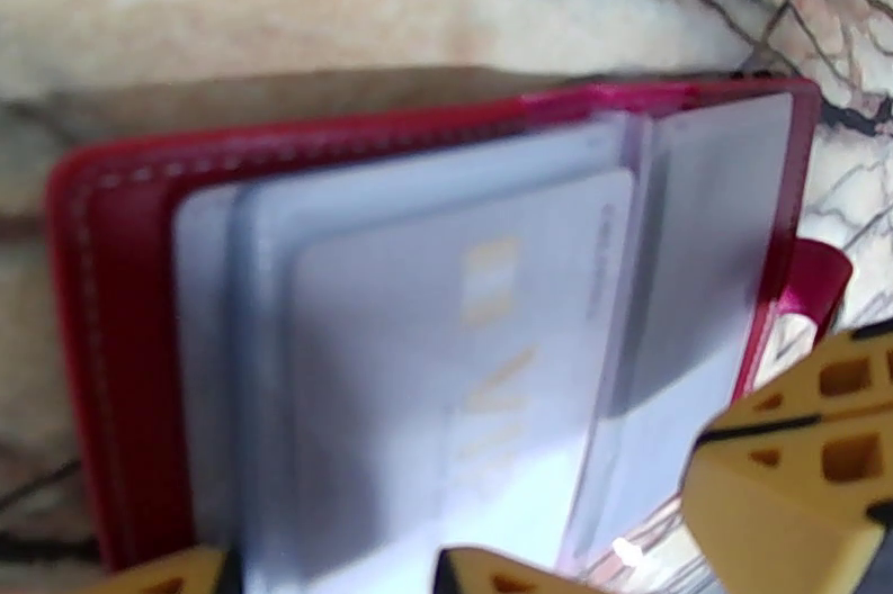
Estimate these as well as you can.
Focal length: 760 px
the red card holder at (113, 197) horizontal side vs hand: left
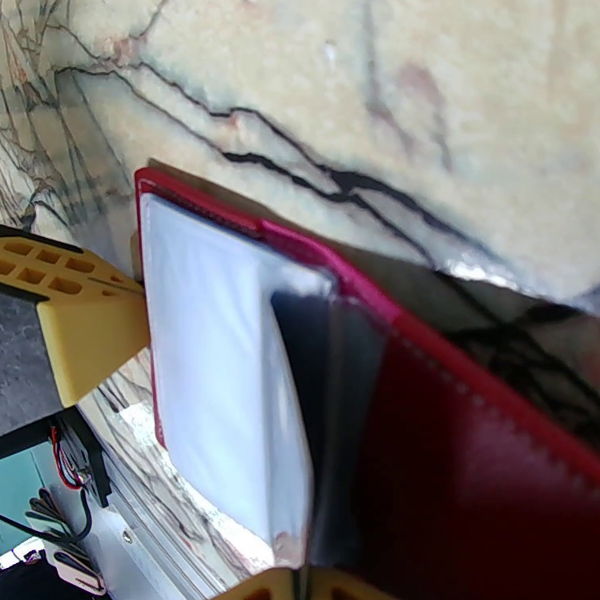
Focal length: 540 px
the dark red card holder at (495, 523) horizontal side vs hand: right
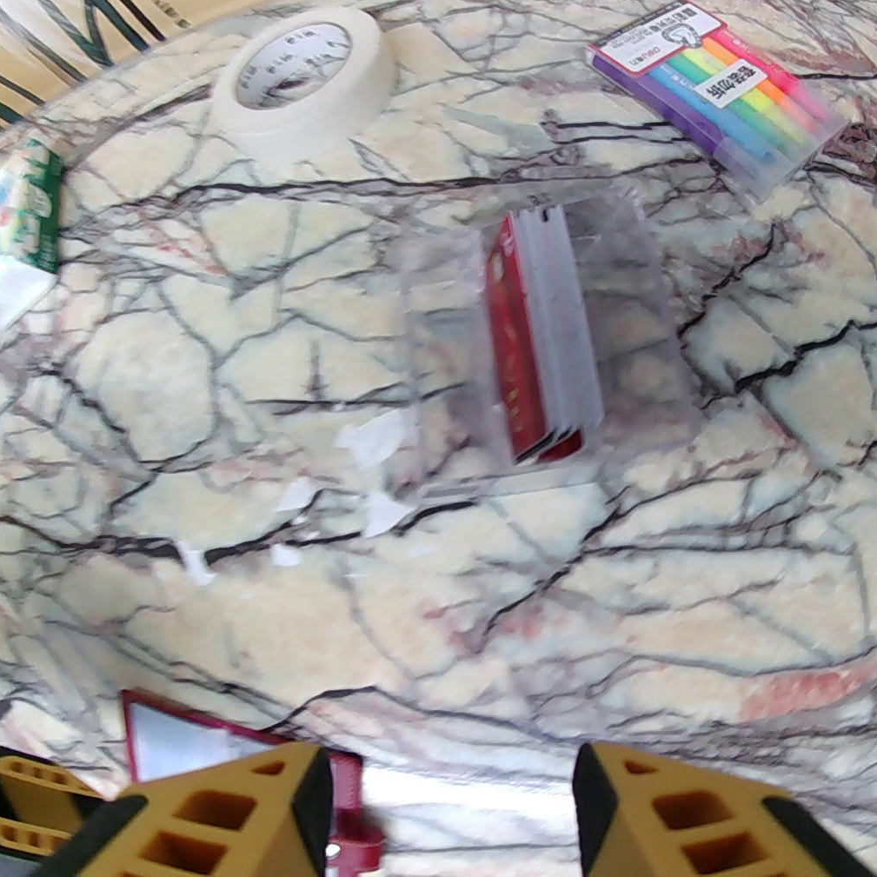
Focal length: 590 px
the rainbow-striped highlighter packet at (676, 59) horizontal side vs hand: right
